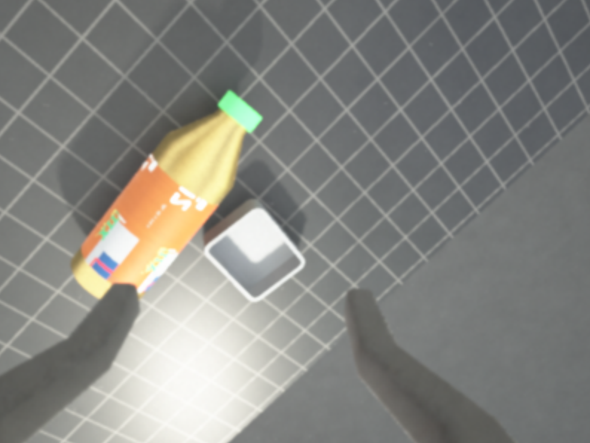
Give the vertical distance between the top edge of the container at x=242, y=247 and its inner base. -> 22 mm
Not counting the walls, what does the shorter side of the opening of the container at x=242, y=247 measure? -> 57 mm
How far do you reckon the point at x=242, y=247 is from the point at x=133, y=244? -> 112 mm
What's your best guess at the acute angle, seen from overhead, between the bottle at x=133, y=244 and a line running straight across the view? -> 48 degrees
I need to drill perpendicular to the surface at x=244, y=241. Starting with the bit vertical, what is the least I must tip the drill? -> 0 degrees
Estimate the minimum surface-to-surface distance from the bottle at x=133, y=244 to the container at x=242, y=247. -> 19 mm
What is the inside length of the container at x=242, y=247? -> 69 mm
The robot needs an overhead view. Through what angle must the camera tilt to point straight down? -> 28 degrees
